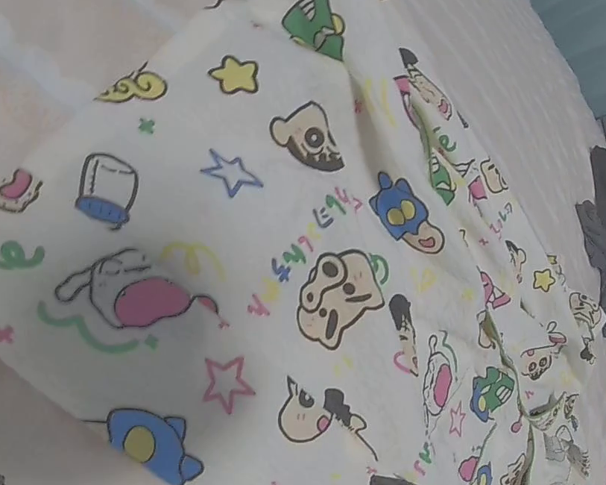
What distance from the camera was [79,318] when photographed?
0.11m

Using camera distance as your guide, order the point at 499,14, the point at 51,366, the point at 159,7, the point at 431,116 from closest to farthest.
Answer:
the point at 51,366 → the point at 159,7 → the point at 431,116 → the point at 499,14

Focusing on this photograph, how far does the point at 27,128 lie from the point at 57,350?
9.2cm

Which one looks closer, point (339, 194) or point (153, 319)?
point (153, 319)

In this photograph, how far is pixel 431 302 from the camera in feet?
0.86

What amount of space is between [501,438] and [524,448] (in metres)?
0.05

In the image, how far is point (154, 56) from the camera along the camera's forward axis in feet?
0.57

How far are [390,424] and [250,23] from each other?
0.24 metres

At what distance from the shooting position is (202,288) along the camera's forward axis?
5.92 inches

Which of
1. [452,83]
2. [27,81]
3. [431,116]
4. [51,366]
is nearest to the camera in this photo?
[51,366]

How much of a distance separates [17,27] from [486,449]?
423mm

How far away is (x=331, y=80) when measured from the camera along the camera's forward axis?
0.21 metres

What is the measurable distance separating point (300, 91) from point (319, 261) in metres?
0.09

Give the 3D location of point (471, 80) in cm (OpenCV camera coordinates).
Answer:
(19.8, -18.4, 43.5)

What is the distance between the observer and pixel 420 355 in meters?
0.25

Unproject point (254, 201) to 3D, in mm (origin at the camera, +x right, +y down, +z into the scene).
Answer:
(-21, -18, 174)

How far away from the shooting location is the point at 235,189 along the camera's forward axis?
0.563ft

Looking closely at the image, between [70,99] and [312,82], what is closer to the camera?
[70,99]

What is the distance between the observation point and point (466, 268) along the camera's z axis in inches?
10.29

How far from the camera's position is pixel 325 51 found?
21.0cm

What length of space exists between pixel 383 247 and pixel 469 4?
51.3cm

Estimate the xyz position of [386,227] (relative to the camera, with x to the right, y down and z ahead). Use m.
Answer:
(0.051, -0.010, 0.244)

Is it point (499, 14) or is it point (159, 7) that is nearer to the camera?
point (159, 7)
